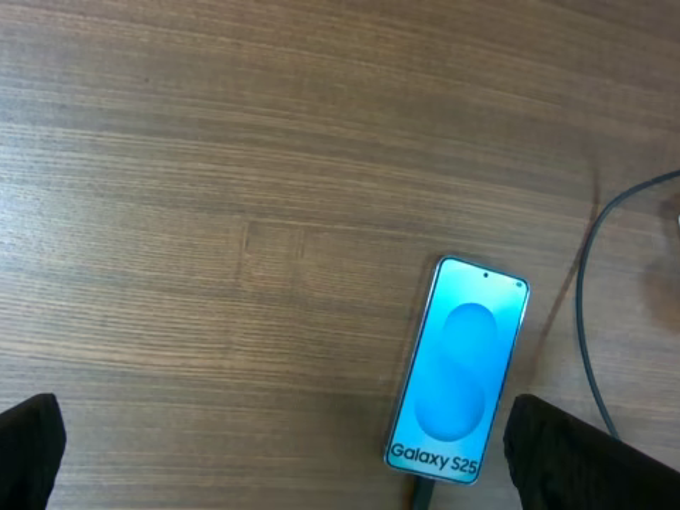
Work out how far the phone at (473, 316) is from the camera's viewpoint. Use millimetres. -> 311 millimetres
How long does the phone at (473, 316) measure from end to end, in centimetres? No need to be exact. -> 15 centimetres
